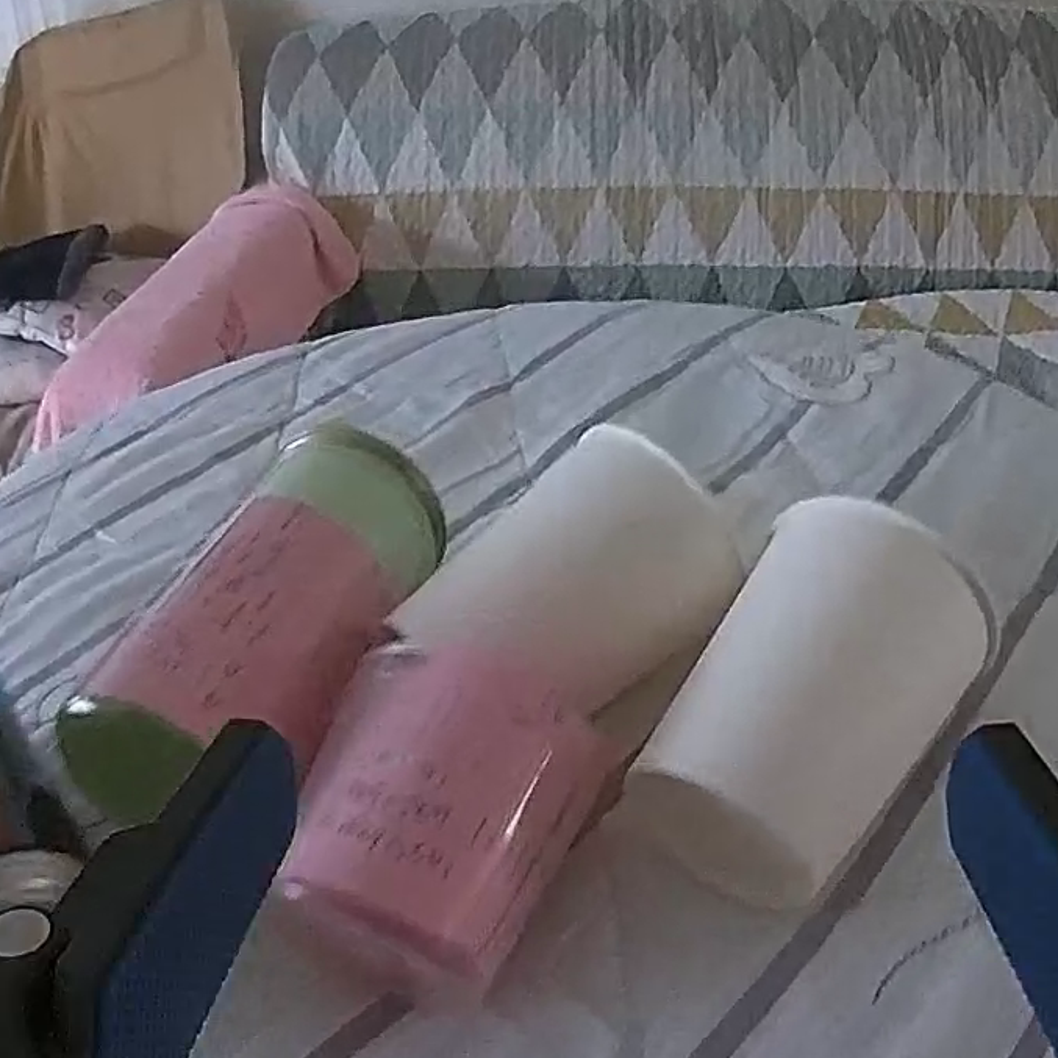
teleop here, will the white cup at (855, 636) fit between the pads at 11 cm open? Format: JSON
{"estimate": true}
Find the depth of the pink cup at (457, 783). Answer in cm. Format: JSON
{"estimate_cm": 19.7}
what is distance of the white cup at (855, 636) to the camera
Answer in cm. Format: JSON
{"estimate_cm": 21.8}
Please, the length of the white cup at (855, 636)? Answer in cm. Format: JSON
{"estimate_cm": 10.2}
